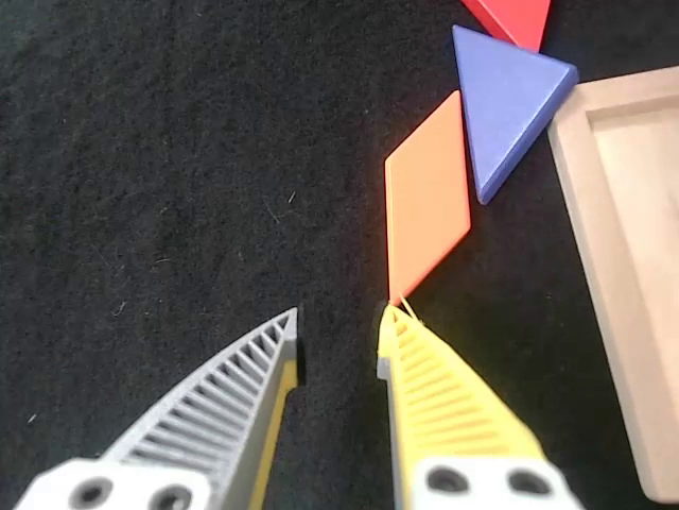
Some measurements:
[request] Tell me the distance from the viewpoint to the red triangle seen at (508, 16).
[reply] Its depth is about 164mm.
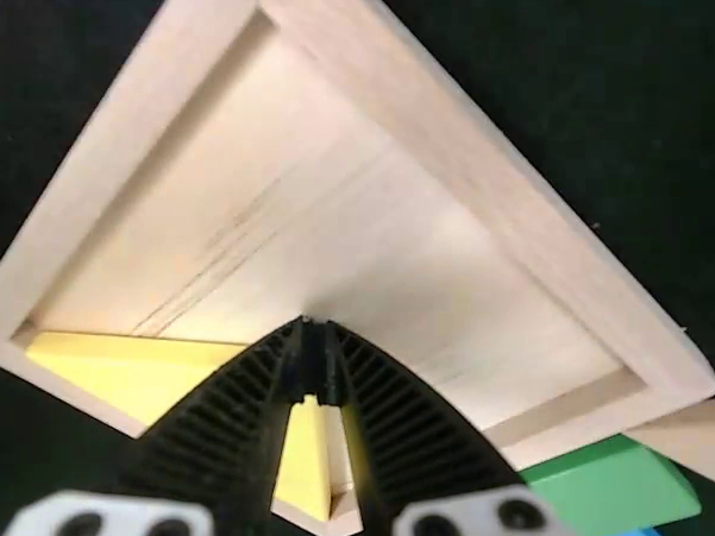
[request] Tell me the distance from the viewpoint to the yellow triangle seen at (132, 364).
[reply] Its depth is about 136mm.
